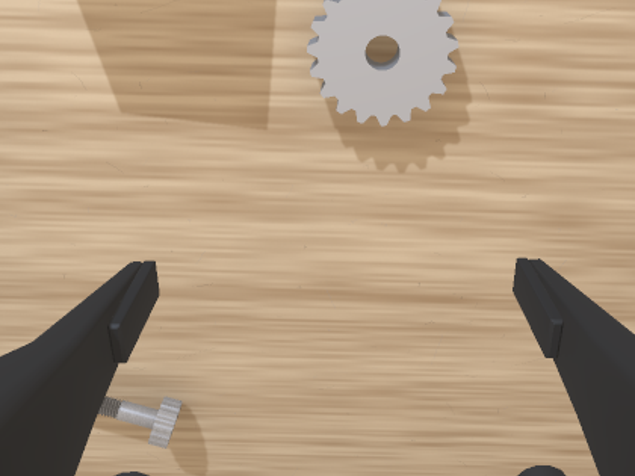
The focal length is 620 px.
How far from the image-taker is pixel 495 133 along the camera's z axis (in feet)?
0.875

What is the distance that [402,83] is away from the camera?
24.3cm

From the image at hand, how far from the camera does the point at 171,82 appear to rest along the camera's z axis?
0.265 meters

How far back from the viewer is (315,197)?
28.6 cm

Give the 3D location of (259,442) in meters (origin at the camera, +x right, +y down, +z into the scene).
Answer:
(-0.031, 0.112, 0.355)

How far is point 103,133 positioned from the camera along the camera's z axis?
27.8 cm

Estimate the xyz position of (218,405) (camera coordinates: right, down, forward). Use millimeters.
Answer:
(-52, 89, 345)

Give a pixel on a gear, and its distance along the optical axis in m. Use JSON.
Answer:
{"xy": [393, 74], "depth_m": 0.242}

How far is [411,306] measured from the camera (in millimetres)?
310

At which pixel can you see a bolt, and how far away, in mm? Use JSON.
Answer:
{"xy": [145, 417], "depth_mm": 330}

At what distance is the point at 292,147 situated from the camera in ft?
0.903

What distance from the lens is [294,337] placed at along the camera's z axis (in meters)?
0.322

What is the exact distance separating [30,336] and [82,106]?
12.9 centimetres
